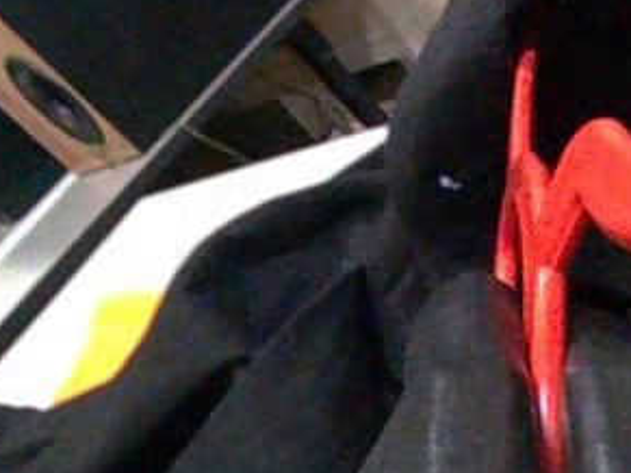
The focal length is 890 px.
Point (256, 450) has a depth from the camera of 167mm.
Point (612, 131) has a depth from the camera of 68mm.
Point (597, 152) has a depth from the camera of 69mm.
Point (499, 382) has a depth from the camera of 70mm.
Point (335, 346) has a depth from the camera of 178mm.
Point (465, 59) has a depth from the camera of 129mm.
